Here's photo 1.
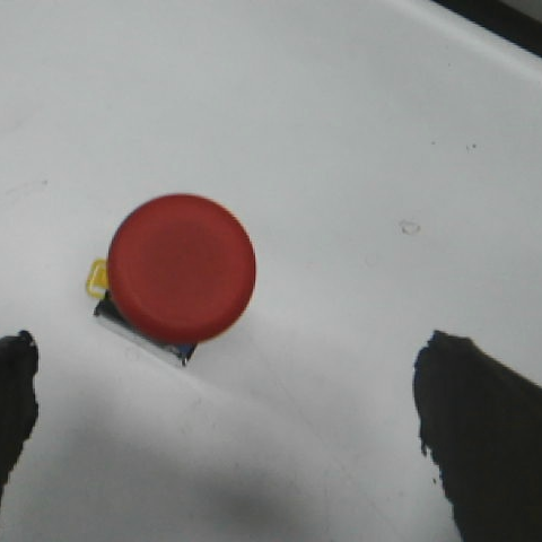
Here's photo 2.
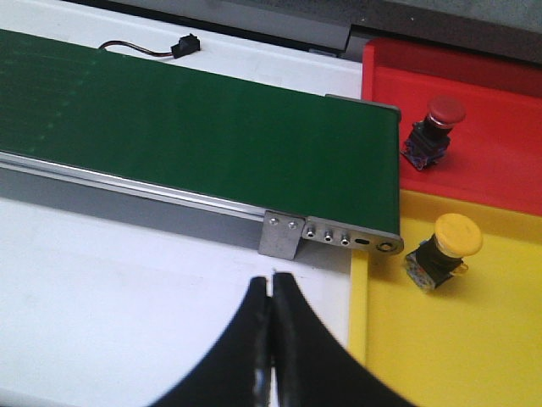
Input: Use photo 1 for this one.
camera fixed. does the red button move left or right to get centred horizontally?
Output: right
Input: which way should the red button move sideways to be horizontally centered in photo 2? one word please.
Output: left
